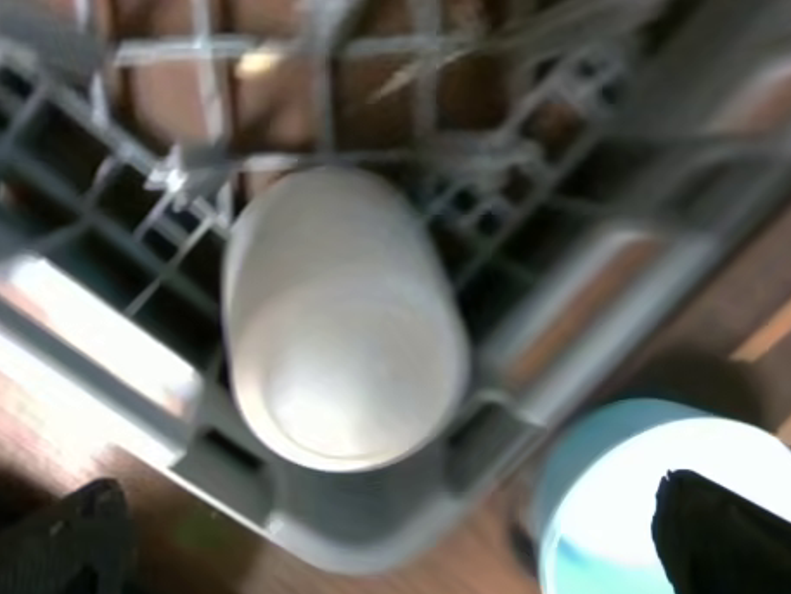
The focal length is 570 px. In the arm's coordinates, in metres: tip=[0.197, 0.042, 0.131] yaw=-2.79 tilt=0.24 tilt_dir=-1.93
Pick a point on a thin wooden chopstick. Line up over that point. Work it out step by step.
Thin wooden chopstick: at (786, 316)
Going straight down, the gripper lands at: (353, 401)
Error right in the image ~ 0.218 m
Error up in the image ~ -0.017 m, ignoring height (the point only appears above the landing spot because of the viewpoint)
Image right, in the arm's axes = (cos(yaw), sin(yaw)) = (cos(-2.79), sin(-2.79)) = (-0.939, -0.344)
Image up, in the arm's axes = (-sin(yaw), cos(yaw)) = (0.344, -0.939)
Move = error right * image right + error up * image up = 0.218 * (-0.939, -0.344) + (-0.017) * (0.344, -0.939) = (-0.211, -0.059) m
New position = tip + move = (0.197, 0.042) + (-0.211, -0.059) = (-0.014, -0.017) m
Length of the move = sqrt((-0.211)**2 + (-0.059)**2) = 0.219 m
Lined up to begin with (within 0.02 m)? 0.219 >= 0.02, so no
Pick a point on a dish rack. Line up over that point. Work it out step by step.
Dish rack: at (582, 229)
Going straight down, the gripper lands at: (353, 401)
Error right in the image ~ 0.079 m
Error up in the image ~ 0.034 m
Image right, in the arm's axes = (cos(yaw), sin(yaw)) = (cos(-2.79), sin(-2.79)) = (-0.939, -0.344)
Image up, in the arm's axes = (-sin(yaw), cos(yaw)) = (0.344, -0.939)
Move = error right * image right + error up * image up = 0.079 * (-0.939, -0.344) + 0.034 * (0.344, -0.939) = (-0.062, -0.059) m
New position = tip + move = (0.197, 0.042) + (-0.062, -0.059) = (0.135, -0.017) m
Length of the move = sqrt((-0.062)**2 + (-0.059)**2) = 0.086 m
Lined up to begin with (within 0.02 m)? 0.086 >= 0.02, so no
